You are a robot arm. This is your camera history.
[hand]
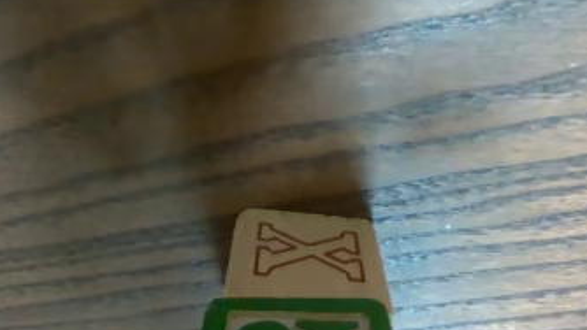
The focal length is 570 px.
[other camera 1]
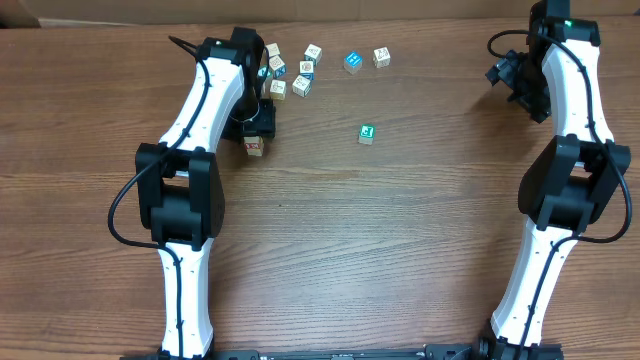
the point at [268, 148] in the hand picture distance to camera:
11.6cm
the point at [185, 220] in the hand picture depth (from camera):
12.4cm
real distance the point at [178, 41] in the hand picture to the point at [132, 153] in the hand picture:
2.6cm
